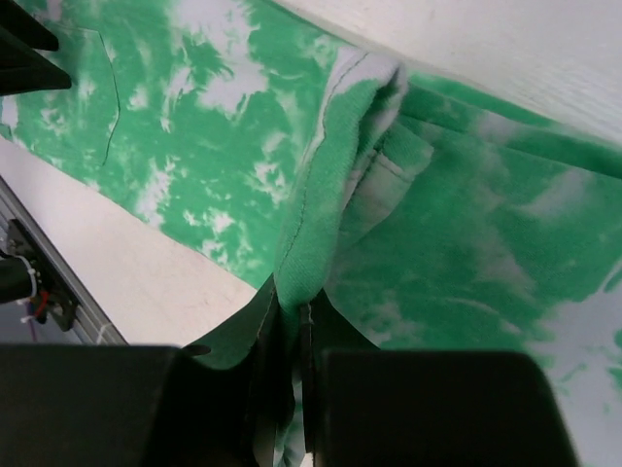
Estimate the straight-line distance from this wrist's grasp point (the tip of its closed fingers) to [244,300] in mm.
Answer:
208

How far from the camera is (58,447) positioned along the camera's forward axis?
1.15 inches

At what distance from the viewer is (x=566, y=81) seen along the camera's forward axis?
0.191 metres

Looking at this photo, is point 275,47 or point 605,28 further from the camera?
point 275,47

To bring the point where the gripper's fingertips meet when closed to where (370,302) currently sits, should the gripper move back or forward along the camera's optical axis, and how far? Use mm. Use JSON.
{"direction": "forward", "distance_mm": 97}

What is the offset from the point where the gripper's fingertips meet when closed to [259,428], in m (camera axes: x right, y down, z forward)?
(-0.005, 0.026, -0.065)

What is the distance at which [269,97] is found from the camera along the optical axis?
28.5cm

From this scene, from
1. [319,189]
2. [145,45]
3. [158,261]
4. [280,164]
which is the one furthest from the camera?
[158,261]

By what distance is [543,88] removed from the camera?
197mm

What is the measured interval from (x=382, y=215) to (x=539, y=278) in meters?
0.094

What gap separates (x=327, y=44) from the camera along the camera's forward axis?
235mm

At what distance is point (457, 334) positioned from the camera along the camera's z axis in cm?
23.5

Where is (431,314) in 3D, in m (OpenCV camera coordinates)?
(0.075, 0.047, 0.239)

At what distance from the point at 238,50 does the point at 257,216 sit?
0.126 metres

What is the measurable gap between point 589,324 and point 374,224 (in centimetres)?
12.8

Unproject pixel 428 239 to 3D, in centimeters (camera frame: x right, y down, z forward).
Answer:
(7.1, 0.0, 23.1)

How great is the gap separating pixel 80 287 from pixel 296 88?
438 mm

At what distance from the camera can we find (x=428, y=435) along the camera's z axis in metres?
0.030

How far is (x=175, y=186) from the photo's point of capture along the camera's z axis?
35.3 cm

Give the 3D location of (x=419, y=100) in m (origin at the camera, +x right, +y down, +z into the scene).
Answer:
(0.062, -0.080, 0.219)

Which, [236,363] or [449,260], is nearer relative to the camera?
[236,363]

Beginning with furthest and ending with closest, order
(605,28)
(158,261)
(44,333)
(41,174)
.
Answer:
(44,333), (41,174), (158,261), (605,28)

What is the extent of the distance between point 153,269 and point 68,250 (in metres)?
0.190

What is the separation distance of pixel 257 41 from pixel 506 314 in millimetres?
242

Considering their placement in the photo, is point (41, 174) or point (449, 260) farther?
point (41, 174)

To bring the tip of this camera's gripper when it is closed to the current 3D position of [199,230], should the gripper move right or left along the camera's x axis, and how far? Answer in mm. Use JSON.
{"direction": "left", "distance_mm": 95}

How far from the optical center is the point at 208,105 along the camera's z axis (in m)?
0.321
